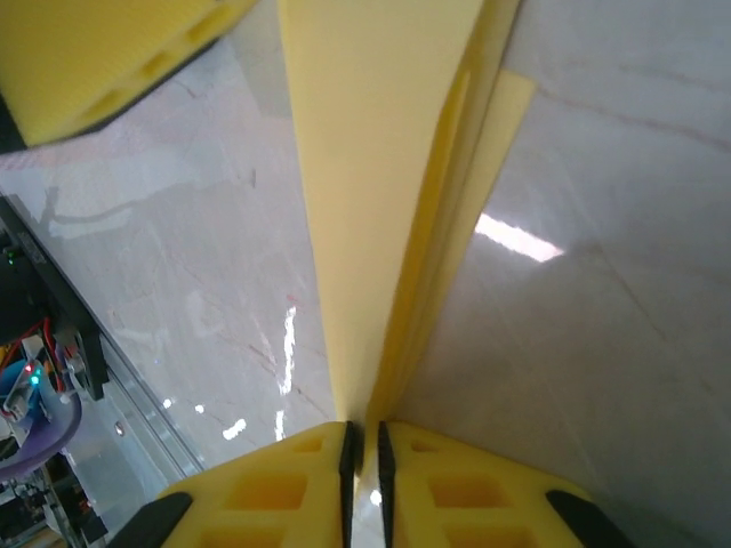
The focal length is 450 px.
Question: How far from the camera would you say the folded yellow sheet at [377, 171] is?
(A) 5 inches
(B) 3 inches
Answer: (B) 3 inches

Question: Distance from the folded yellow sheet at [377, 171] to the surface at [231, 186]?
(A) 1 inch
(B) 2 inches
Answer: (B) 2 inches

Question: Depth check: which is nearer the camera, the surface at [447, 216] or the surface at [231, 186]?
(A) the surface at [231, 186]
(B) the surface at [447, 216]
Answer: (B) the surface at [447, 216]

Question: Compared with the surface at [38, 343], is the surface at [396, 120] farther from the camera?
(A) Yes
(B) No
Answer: (B) No

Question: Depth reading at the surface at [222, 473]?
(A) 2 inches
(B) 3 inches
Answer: (B) 3 inches

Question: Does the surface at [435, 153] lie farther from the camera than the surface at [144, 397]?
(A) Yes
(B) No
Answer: (B) No

